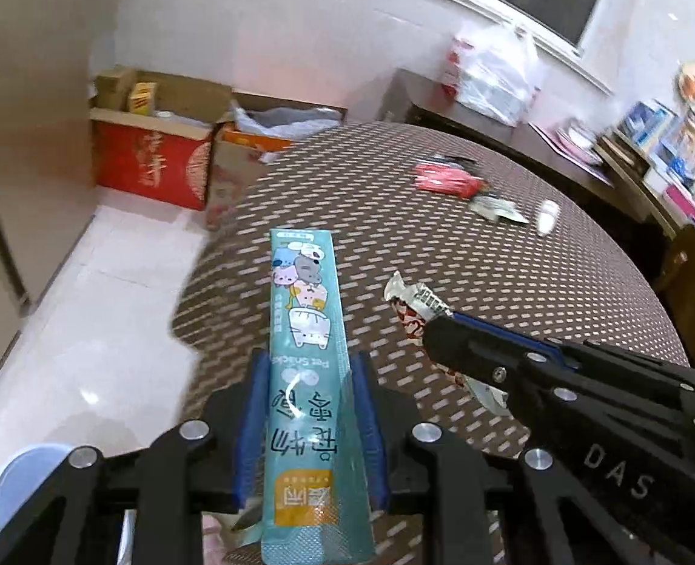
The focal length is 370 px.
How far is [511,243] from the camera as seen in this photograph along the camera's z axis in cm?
33.3

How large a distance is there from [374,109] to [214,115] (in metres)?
0.549

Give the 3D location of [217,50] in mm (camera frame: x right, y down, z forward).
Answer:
(-412, -767, 1005)

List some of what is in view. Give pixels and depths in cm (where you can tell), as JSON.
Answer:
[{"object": "red packet", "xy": [449, 178], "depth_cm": 35.4}, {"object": "long teal snack pouch", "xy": [307, 380], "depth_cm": 12.0}, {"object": "blue bucket", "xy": [28, 480], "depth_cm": 38.5}, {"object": "crumpled wrapper", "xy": [416, 304]}]

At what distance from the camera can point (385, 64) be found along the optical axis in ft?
3.455

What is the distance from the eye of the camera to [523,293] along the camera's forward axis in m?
0.289

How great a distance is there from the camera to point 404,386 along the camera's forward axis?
0.686 ft

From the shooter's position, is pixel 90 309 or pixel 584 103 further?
pixel 584 103

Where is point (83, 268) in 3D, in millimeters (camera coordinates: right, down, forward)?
(-767, -36, 897)

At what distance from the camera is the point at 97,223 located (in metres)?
1.021

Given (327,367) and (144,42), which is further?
(144,42)

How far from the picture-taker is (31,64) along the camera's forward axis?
1.509ft

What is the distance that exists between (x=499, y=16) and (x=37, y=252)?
4.985ft

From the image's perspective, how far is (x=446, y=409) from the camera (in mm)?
205

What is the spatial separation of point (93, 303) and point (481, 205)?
37.94 inches

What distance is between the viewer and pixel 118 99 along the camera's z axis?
92.0cm

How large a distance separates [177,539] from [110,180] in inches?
54.77
